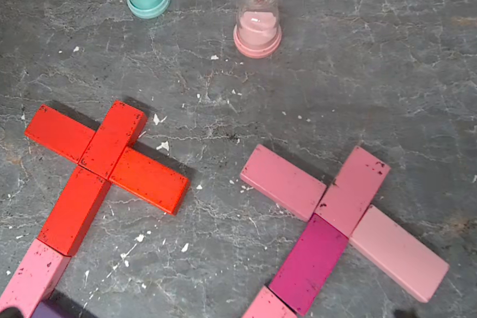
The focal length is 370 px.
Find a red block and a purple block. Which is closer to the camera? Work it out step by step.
Red block: at (142, 177), depth ≈ 29.3 cm
Purple block: at (305, 270), depth ≈ 25.6 cm
Compare the depths: 25.6 < 29.3
Closer: purple block
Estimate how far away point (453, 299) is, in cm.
25.1
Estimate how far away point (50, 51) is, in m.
0.36
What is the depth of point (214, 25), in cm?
35.1
